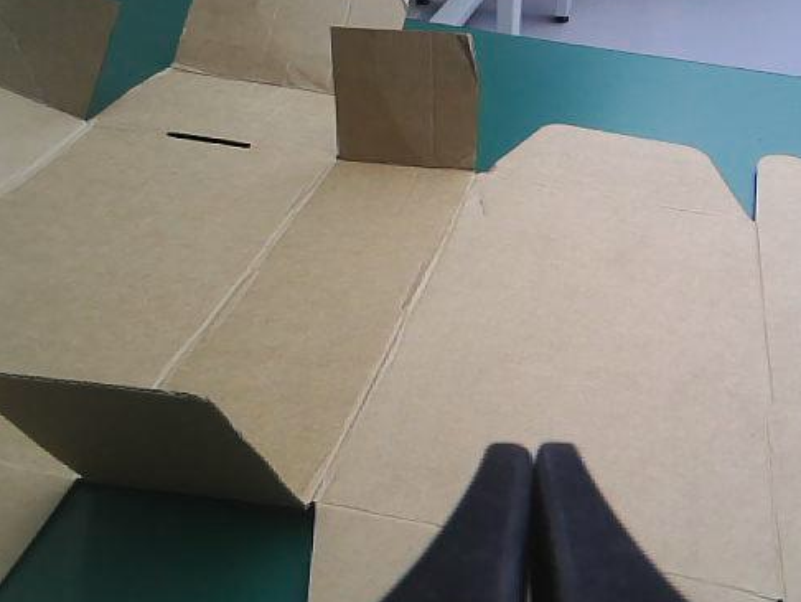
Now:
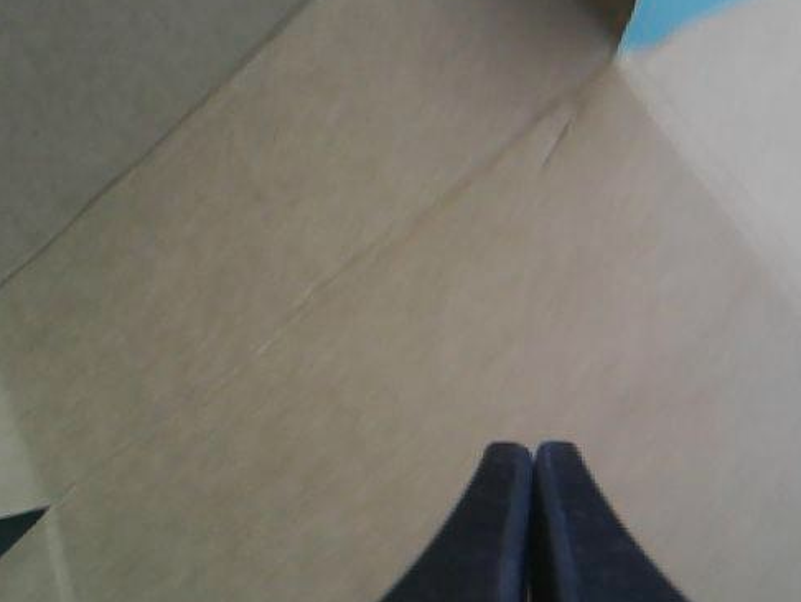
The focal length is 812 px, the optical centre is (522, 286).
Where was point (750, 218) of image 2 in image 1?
[718, 280]
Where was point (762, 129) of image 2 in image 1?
[722, 222]
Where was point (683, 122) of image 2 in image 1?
[654, 215]
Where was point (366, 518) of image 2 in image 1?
[366, 489]
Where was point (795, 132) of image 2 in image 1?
[750, 226]
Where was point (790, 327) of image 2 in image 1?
[760, 357]
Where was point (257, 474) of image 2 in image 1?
[260, 450]
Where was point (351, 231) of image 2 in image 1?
[361, 274]
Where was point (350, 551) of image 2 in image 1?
[348, 515]
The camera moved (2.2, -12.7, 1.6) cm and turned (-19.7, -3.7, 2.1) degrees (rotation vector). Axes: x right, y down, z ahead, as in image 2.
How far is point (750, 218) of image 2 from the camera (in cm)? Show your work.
In image 1: (718, 280)
Lens distortion: small
Without the rotation = (718, 280) rotated by (19.7, 3.7, -2.1) degrees = (784, -24)
Parallax in y = -24 - 218 = -242 px
Pixels from centre = -24 - 286 = -310 px
Depth = (focal length × move down - pixels from centre × move ahead) / parallax = (812 × (-12.7) - (-310) × 1.6) / (-242) = (-10312.4 - (-496)) / (-242) = -9816.4 / (-242) = 40.6 cm
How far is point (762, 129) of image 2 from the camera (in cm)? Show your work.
In image 1: (722, 222)
Lens distortion: small
Without the rotation = (722, 222) rotated by (19.7, 3.7, -2.1) degrees = (793, -93)
Parallax in y = -93 - 129 = -222 px
Pixels from centre = -93 - 286 = -379 px
Depth = (focal length × move down - pixels from centre × move ahead) / parallax = (812 × (-12.7) - (-379) × 1.6) / (-222) = (-10312.4 - (-606.4)) / (-222) = -9706 / (-222) = 43.7 cm
